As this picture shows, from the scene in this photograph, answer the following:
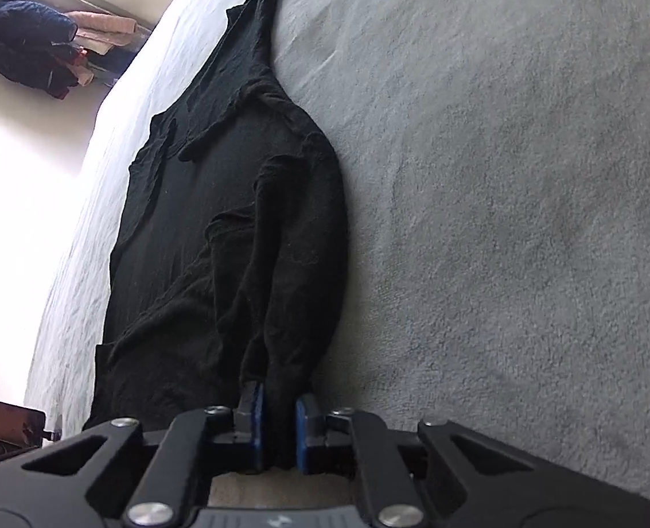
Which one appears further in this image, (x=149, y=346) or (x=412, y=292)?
(x=149, y=346)

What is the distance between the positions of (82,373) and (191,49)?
20.18 inches

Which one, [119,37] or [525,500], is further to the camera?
[119,37]

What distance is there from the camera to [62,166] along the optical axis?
6.976ft

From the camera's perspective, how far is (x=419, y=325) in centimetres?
13.1

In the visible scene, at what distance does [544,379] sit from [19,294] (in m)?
2.26

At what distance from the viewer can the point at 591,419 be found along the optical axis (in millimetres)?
80

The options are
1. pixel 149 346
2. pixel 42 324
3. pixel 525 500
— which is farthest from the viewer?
pixel 42 324

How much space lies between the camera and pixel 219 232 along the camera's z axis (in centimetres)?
20.0

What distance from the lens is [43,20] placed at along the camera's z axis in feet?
5.84

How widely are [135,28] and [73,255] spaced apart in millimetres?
1986

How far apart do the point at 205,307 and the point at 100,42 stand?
8.819 ft

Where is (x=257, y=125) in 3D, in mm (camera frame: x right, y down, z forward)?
(-43, -92, 271)

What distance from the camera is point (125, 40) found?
221.9 centimetres

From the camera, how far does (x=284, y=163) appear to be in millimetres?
177

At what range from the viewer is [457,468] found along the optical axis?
2.56 inches

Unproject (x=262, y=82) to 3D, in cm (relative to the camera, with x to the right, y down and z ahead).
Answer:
(-3.9, -12.2, 26.6)
